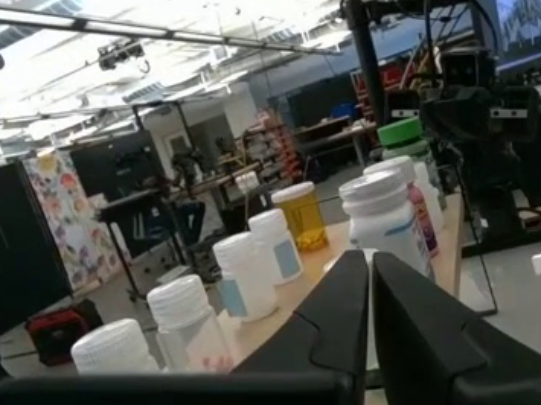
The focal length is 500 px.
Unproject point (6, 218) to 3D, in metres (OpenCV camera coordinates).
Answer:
(-2.429, 0.144, 4.859)

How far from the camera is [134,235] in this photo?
4595 millimetres

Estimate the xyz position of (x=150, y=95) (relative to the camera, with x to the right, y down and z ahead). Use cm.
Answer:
(-118.2, -107.2, 503.1)

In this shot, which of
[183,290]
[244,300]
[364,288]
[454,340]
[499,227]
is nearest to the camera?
[454,340]

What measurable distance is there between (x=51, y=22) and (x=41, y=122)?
3.893 feet

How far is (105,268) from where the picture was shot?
4.959 metres

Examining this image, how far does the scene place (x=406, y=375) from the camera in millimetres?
75

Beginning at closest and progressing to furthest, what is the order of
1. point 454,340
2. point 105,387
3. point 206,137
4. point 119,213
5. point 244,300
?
point 105,387 < point 454,340 < point 244,300 < point 119,213 < point 206,137

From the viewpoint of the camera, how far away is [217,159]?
4.953 m

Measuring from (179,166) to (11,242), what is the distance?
67.56 inches

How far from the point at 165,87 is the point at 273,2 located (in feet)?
4.456

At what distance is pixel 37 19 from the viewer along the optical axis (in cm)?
397.0

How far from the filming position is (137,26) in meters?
4.645

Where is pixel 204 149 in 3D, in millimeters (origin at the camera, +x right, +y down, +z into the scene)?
(-638, -527, 5009)

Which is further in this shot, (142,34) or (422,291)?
(142,34)

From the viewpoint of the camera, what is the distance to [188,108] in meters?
5.027

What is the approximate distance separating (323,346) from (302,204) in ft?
1.435

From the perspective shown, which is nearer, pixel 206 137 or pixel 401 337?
pixel 401 337

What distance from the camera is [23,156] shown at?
4.993m

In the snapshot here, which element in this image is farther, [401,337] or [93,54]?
[93,54]

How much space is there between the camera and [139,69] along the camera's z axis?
4.957 meters

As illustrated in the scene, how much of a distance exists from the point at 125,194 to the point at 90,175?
31.9 cm

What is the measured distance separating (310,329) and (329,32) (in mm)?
4992
